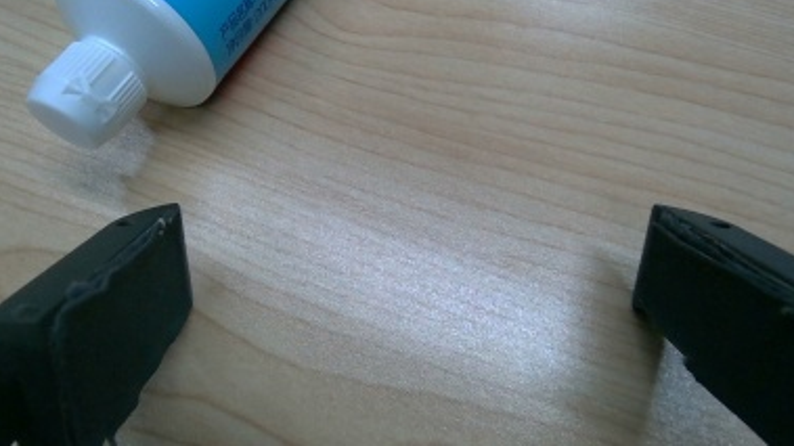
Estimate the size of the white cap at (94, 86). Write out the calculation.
True size ~ 2.0 cm
Edge pixels: (53, 128), (124, 57)
Size in the image = sqrt((124 - 53)**2 + (128 - 57)**2) = 100 px
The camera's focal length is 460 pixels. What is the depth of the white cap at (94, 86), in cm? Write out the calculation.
Distance = focal length * true size / size in the image = 460 * 2.0 / 100 = 9.2 cm
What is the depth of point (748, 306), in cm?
6.1
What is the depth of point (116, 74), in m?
0.095
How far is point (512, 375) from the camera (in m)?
0.092
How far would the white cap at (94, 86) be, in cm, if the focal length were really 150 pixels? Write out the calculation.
Distance = focal length * true size / size in the image = 150 * 2.0 / 100 = 3.0 cm
